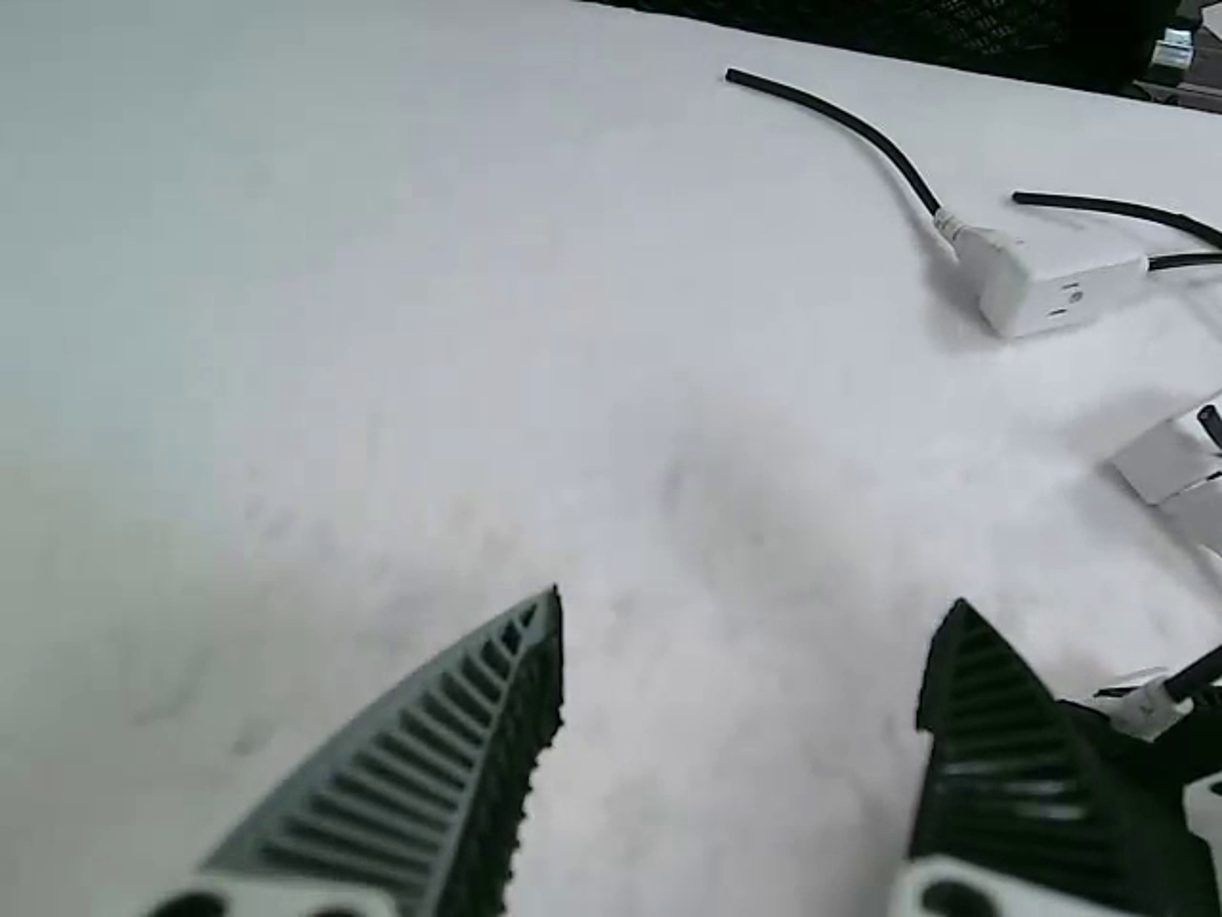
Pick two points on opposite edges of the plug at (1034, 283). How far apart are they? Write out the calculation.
Actual span: about 3.0 cm
Edges: (1027, 332), (1042, 238)
Apparent span = sqrt((1042 - 1027)^2 + (332 - 238)^2) = 95 px
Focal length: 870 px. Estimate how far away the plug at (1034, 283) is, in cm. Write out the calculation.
Depth = focal length * actual span / apparent span = 870 * 3.0 / 95 = 27.5 cm
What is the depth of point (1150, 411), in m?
0.27
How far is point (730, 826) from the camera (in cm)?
20.3
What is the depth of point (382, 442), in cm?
24.7
